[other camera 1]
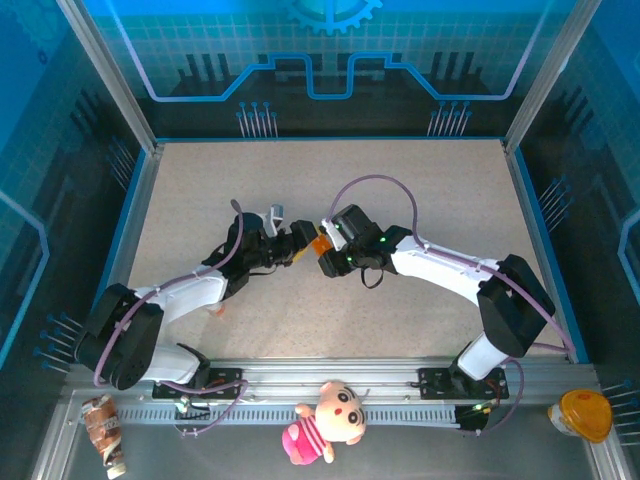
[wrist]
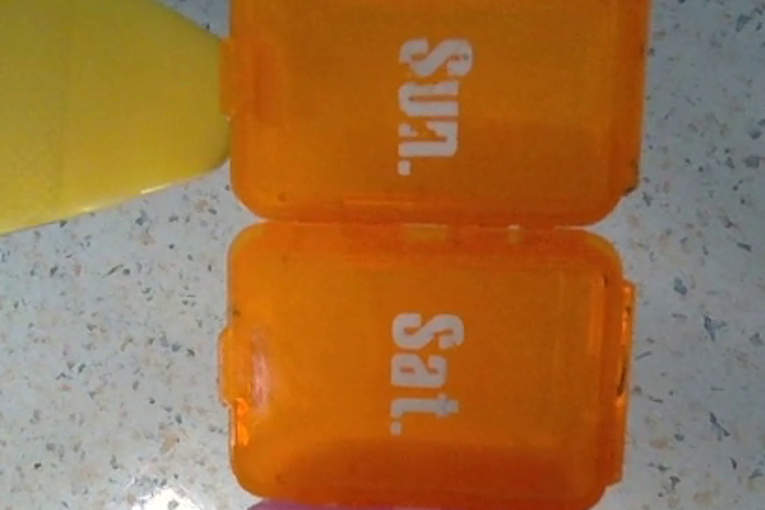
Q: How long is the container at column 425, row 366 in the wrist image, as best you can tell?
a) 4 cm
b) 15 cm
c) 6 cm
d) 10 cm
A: a) 4 cm
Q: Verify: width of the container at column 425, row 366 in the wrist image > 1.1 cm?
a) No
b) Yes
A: b) Yes
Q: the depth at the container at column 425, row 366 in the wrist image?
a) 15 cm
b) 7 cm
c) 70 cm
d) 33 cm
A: b) 7 cm
